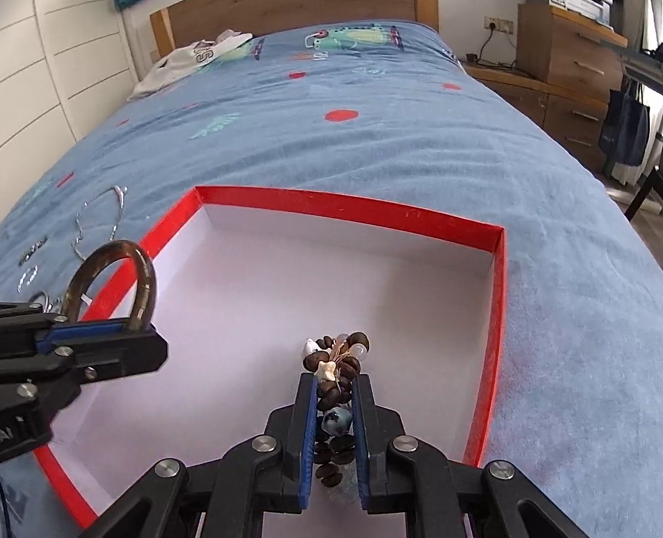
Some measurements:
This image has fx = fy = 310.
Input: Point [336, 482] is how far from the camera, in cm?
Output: ~9.8 cm
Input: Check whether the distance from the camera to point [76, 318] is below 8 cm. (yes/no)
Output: no
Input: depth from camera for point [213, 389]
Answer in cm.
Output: ~14.2 cm
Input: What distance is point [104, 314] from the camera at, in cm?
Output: ~15.2 cm
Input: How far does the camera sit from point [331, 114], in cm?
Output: ~39.0 cm
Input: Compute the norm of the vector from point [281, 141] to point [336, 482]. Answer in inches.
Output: ~13.2 in
